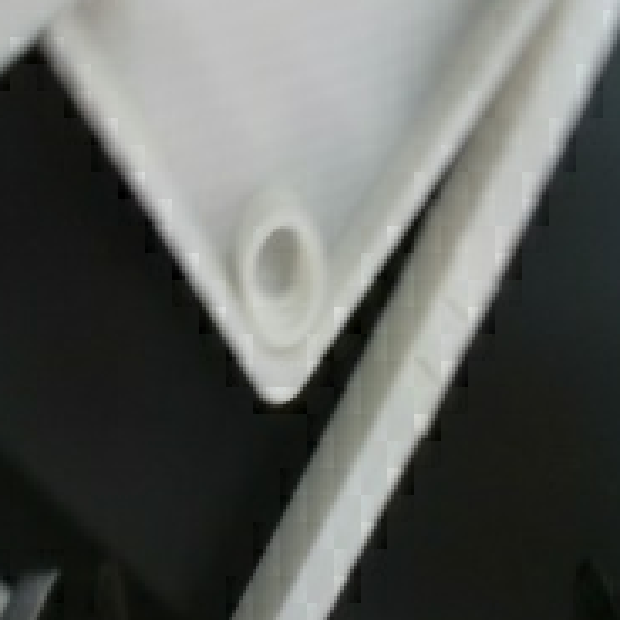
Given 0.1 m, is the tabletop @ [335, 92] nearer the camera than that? No.
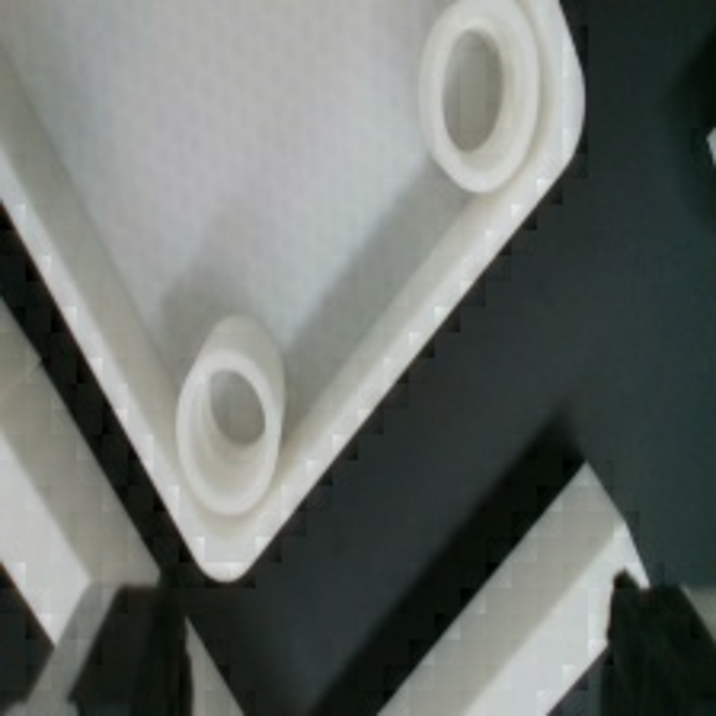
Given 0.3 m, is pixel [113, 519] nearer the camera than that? Yes.
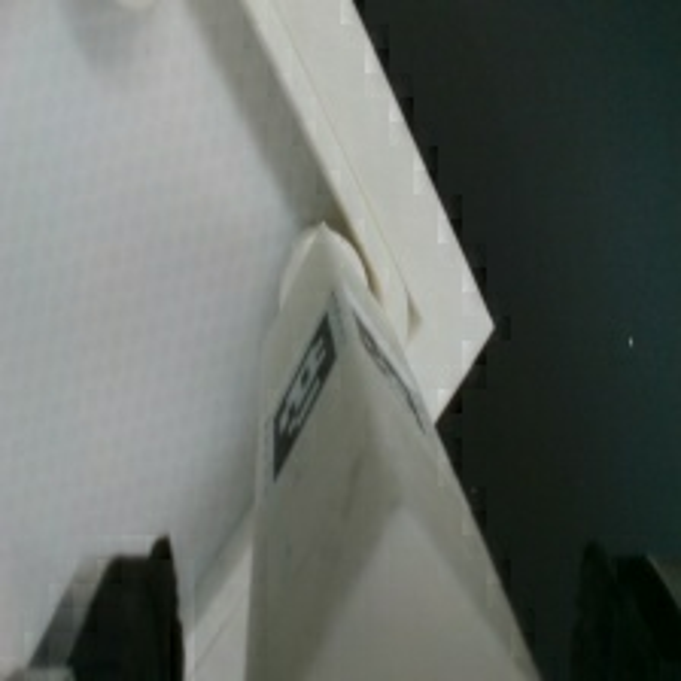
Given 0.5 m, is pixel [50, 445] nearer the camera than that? Yes.
